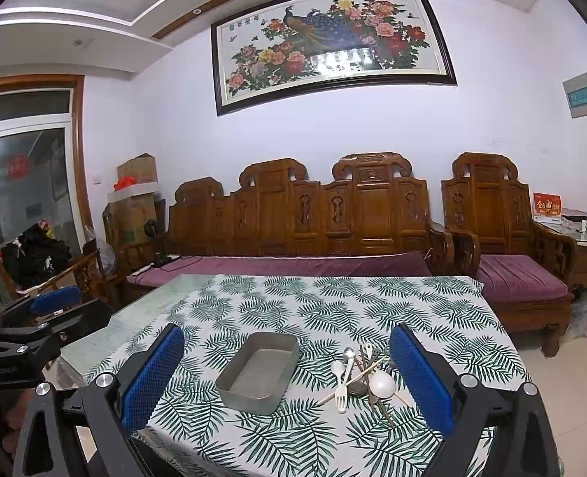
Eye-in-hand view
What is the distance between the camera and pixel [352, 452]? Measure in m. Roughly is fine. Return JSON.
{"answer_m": 0.29}
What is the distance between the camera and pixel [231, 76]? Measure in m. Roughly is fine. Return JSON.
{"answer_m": 1.72}
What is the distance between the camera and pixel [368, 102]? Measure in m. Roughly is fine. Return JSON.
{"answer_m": 1.48}
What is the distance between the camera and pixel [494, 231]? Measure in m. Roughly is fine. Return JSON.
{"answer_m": 1.26}
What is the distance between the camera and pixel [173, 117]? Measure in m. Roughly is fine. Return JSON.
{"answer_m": 2.00}
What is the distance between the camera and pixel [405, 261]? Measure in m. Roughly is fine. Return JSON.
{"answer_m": 1.36}
